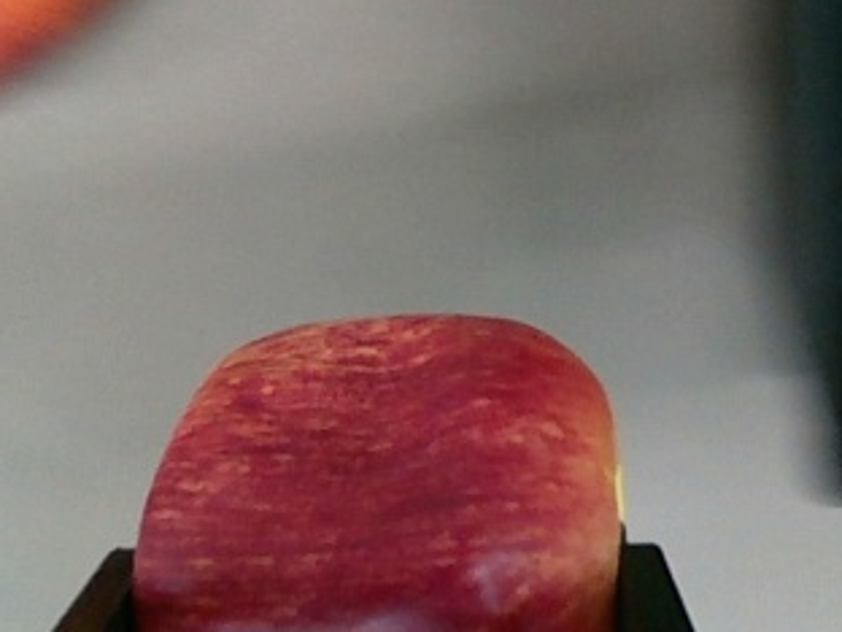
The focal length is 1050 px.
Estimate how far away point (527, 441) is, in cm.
13.7
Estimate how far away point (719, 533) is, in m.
0.45
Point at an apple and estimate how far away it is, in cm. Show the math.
Pixel: (376, 560)
Edges: (136, 567), (616, 567)
Size in pixels = 616 - 136 = 480 px
Actual size ~ 6.2 cm
Depth = focal length * actual size / size in pixels = 1050 * 6.2 / 480 = 13.6 cm
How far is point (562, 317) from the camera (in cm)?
39.2
